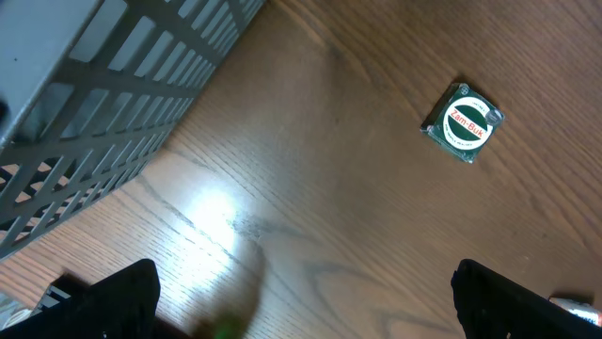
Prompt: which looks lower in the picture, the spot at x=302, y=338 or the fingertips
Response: the spot at x=302, y=338

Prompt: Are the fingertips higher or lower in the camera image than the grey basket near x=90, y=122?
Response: lower

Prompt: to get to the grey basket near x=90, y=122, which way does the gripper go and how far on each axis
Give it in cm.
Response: left 10.4, up 2.8, forward 7.3

